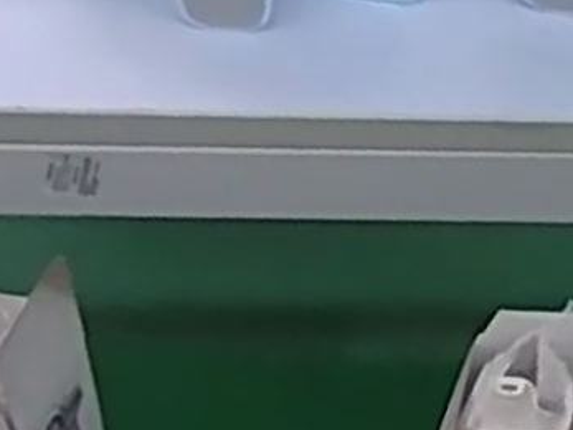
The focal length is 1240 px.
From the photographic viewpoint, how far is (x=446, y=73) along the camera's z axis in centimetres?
40.6

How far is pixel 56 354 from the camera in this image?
2.159ft

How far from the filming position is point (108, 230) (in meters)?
1.08

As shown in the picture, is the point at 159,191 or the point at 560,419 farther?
the point at 560,419

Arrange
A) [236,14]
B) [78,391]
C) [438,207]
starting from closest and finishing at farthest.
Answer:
1. [236,14]
2. [438,207]
3. [78,391]

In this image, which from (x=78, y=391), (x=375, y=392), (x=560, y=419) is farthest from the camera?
(x=375, y=392)

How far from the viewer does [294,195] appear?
0.44 m

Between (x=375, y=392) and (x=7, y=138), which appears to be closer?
(x=7, y=138)

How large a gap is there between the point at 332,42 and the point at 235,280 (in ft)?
2.40

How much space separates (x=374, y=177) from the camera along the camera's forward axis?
1.453 ft

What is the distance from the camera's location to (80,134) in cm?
39.6

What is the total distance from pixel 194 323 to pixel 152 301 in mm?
45

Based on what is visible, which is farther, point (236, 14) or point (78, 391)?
point (78, 391)

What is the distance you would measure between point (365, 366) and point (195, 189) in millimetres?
746

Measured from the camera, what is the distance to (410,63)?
1.336 feet

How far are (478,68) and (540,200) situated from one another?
0.07 meters

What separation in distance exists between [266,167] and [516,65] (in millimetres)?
92

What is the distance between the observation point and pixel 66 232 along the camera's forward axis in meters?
1.08

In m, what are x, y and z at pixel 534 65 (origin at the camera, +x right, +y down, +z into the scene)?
(0.082, -0.049, 0.409)

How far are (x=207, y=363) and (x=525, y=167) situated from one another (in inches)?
28.99

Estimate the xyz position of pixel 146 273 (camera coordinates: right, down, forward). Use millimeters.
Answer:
(-126, 53, 1109)

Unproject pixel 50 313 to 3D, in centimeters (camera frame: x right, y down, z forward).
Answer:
(-12.1, 5.0, 63.1)

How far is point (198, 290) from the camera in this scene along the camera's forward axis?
1.13 m
